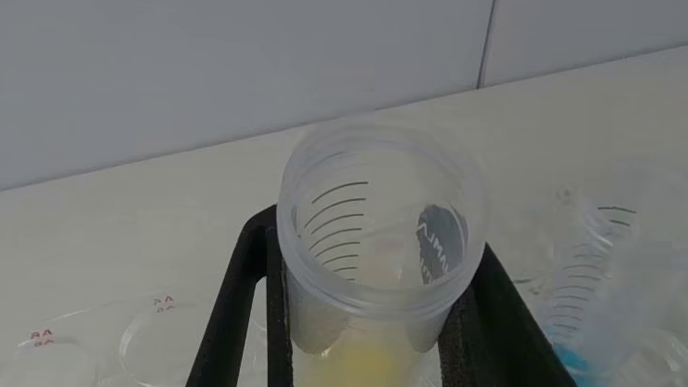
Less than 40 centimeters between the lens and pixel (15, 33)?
yep
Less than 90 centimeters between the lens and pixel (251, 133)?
yep
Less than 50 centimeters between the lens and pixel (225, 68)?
yep
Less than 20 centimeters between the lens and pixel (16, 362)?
nope
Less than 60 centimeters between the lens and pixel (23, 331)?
yep
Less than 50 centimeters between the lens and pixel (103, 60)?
yep
